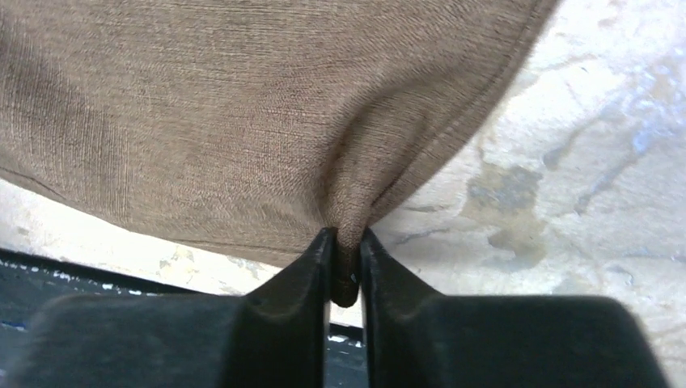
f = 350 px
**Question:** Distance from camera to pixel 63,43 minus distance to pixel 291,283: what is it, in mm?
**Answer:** ~55 millimeters.

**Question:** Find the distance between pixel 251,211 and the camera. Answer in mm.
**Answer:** ~157 millimeters.

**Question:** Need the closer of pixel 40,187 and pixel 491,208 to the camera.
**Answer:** Pixel 491,208.

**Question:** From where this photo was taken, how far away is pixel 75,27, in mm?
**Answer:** ~137 millimeters.

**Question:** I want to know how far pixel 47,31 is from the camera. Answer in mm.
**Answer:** ~141 millimeters.

